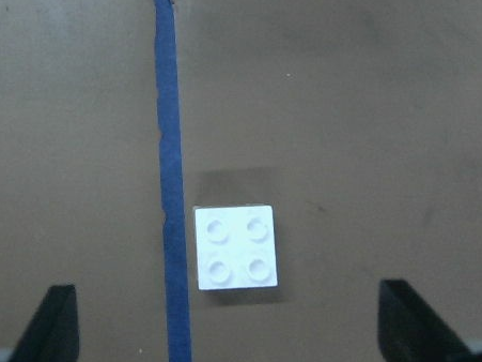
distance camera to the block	20 centimetres
